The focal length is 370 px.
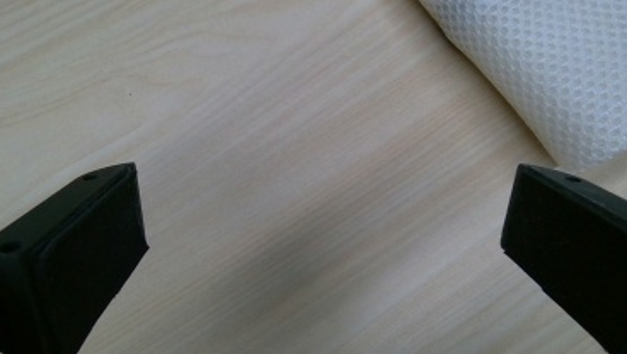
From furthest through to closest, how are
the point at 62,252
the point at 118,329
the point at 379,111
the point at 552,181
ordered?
the point at 379,111
the point at 118,329
the point at 552,181
the point at 62,252

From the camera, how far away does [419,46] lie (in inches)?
7.03

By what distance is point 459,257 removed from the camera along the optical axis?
6.29 inches

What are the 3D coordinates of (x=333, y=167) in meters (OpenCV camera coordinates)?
(0.008, -0.004, 0.163)

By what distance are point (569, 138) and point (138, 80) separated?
0.18 meters

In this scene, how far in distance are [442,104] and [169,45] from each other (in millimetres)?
130

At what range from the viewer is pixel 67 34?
6.54 inches

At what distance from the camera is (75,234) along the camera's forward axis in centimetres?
6.3

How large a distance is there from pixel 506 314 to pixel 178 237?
0.14 meters

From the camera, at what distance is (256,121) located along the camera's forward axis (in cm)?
16.5

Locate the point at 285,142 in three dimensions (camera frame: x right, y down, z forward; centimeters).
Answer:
(-1.3, -1.5, 16.4)

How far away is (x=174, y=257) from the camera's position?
0.15m

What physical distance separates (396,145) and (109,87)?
0.433 ft

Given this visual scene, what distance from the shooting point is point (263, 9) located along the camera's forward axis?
6.94 inches

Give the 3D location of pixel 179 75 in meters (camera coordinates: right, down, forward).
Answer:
(-0.061, -0.046, 0.166)

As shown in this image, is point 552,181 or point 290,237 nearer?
point 552,181

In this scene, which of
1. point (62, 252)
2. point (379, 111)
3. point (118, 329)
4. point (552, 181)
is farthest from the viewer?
point (379, 111)

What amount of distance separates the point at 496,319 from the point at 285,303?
8.8 centimetres

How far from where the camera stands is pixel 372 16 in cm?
18.0

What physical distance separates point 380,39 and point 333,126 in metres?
0.05

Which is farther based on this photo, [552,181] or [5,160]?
[5,160]

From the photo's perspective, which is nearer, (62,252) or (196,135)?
(62,252)

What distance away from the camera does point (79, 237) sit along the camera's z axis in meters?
0.06
